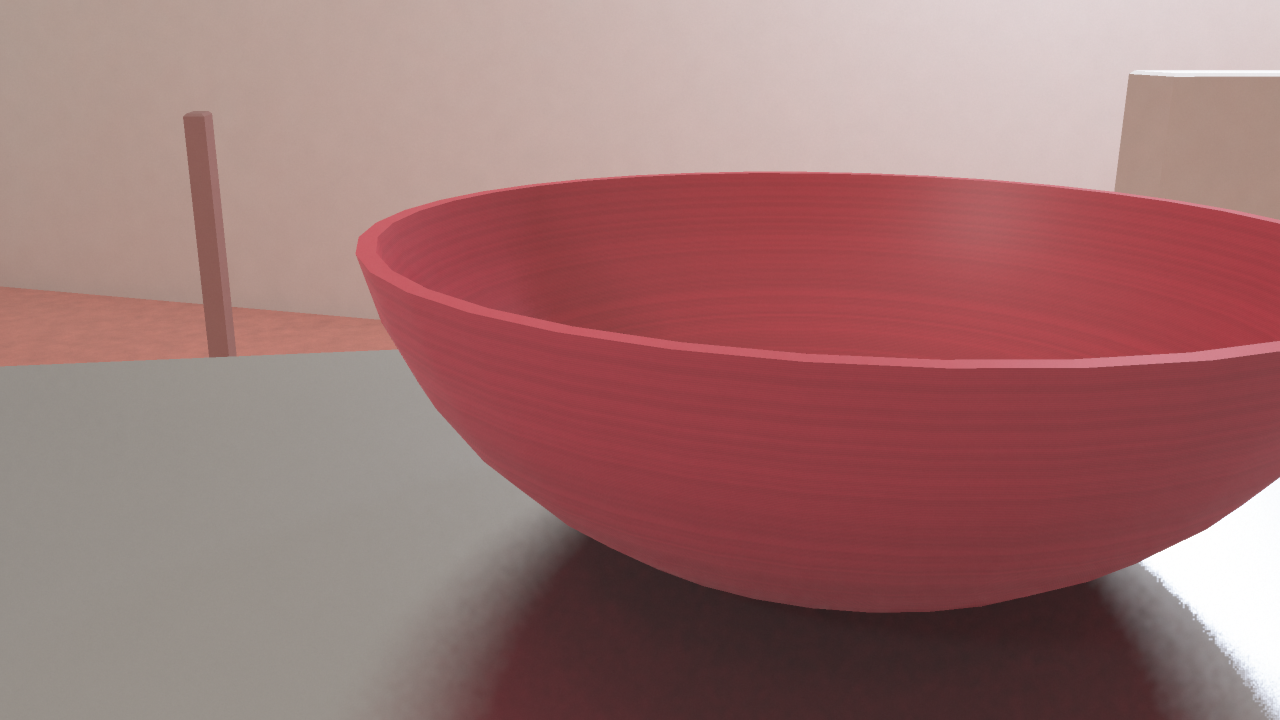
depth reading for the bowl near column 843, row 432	0.1 meters
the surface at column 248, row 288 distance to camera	3.6 meters
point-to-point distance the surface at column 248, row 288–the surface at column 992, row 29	2.3 meters
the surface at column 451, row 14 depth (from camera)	3.1 meters
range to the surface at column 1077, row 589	0.2 meters
